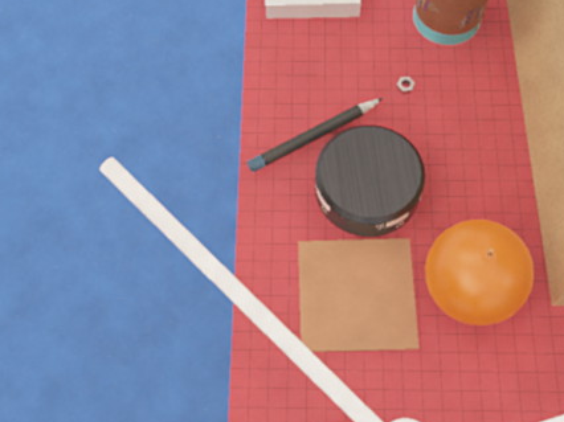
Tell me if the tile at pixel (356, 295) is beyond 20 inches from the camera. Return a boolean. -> true
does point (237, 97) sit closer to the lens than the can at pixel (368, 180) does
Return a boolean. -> false
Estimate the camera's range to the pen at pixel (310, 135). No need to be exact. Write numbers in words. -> twenty-seven inches
